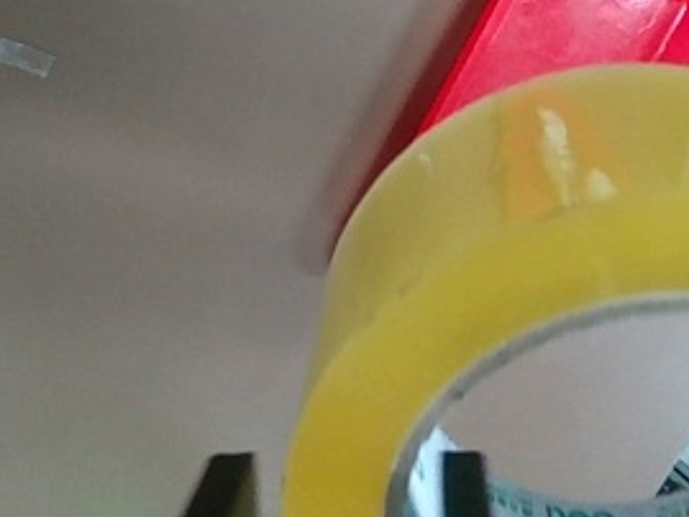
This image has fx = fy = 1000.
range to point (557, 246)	143 millimetres
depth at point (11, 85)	521 millimetres
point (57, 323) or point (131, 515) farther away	point (131, 515)
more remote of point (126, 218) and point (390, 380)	point (126, 218)
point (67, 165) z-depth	568 millimetres
